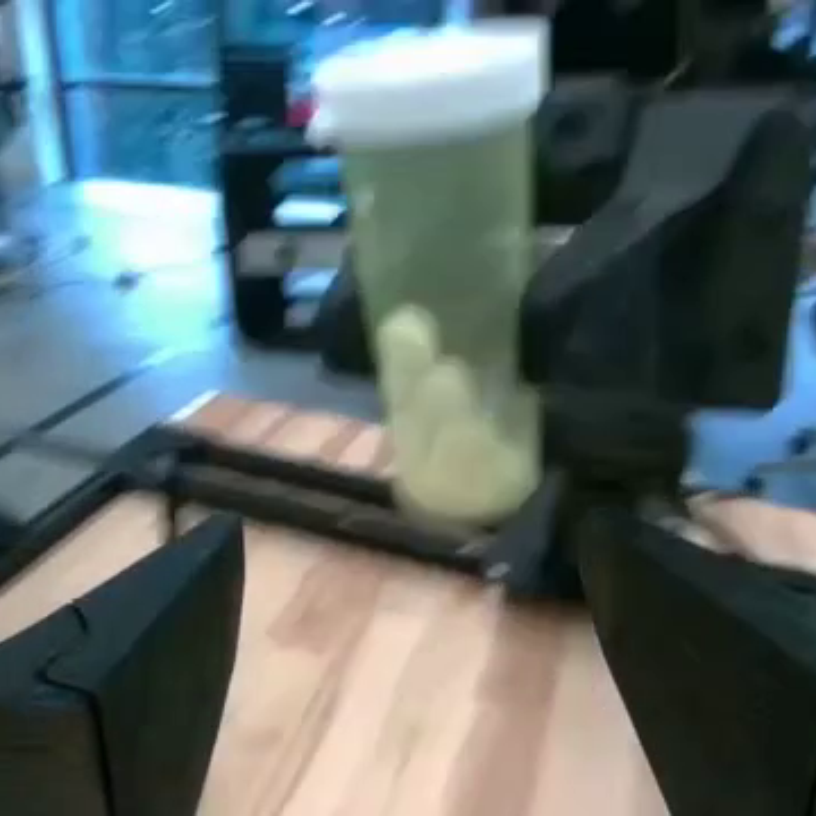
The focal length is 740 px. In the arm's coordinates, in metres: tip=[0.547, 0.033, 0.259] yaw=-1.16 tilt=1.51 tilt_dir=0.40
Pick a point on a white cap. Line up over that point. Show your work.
White cap: at (445, 82)
Going straight down, the gripper lands at: (413, 543)
Offset right in the picture ≈ -0.002 m
Offset up in the picture ≈ -0.010 m (measured parallel to the ground, though from here the point appears above the landing spot)
Picture right, in the arm's axes = (cos(yaw), sin(yaw)) = (cos(-1.16), sin(-1.16)) = (0.399, -0.917)
Picture up, in the arm's axes = (-sin(yaw), cos(yaw)) = (0.917, 0.399)
Move = offset right × picture right + offset up × picture up = -0.002 × (0.399, -0.917) + (-0.010) × (0.917, 0.399) = (-0.010, -0.002) m
Target = tip + move = (0.547, 0.033) + (-0.010, -0.002) = (0.537, 0.031) m
Distance to move = √((-0.010)² + (-0.002)²) = 0.010 m
Already lined up (within 0.02 m)? 0.010 < 0.02, so yes
